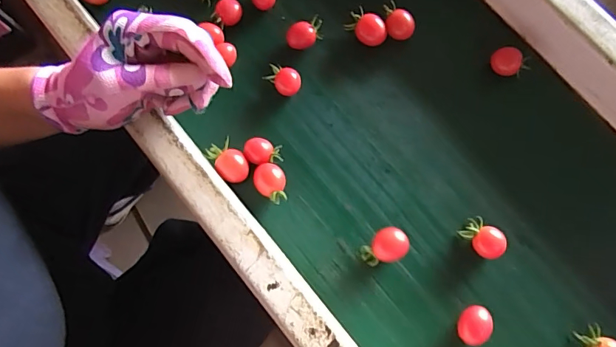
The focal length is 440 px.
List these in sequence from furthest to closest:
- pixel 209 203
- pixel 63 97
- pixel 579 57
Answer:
1. pixel 579 57
2. pixel 209 203
3. pixel 63 97

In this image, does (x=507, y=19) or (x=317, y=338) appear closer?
(x=317, y=338)

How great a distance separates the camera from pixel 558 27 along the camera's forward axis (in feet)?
1.223

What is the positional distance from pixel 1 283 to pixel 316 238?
227 millimetres

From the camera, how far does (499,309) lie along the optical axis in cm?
36.9

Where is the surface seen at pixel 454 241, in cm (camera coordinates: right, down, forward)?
(12.8, 6.0, 38.1)

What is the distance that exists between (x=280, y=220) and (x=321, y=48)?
6.70 inches

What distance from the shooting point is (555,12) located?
0.366m

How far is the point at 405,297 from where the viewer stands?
37.2 cm

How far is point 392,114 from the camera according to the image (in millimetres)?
408

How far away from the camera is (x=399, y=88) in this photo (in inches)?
16.23

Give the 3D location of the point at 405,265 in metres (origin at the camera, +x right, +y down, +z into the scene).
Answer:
(0.085, 0.080, 0.379)

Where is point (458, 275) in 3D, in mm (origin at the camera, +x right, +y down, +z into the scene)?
(129, 88, 374)

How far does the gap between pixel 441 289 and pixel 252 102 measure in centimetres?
23.9

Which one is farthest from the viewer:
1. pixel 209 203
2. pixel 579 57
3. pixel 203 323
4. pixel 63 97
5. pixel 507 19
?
pixel 203 323

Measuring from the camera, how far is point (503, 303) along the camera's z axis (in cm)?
37.1

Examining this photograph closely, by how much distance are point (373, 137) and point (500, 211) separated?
0.130 meters

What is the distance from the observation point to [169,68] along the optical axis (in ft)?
0.929

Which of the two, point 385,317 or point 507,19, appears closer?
point 385,317

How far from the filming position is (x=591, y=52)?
0.365 m

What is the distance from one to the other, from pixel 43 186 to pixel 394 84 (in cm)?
43.2

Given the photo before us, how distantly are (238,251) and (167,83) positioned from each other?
0.432 ft

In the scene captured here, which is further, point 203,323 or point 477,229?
point 203,323
